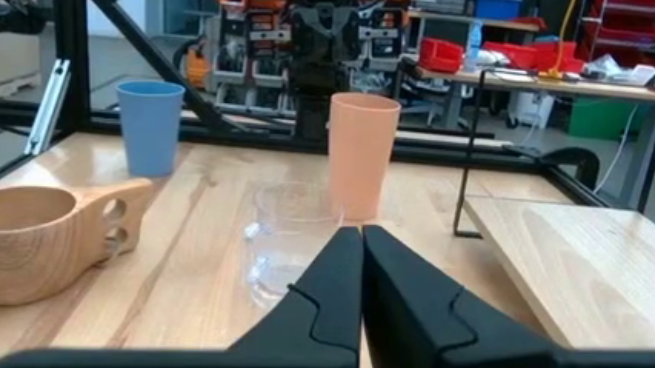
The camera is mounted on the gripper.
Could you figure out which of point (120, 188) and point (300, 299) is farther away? point (120, 188)
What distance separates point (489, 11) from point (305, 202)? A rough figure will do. 410 cm
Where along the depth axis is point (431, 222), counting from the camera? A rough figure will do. 58 cm
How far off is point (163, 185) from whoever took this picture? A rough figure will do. 58 cm
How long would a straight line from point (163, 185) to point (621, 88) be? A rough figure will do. 253 cm
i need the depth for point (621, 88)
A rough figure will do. 245 cm
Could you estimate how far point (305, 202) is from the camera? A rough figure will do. 59 cm
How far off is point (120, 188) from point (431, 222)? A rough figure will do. 34 cm
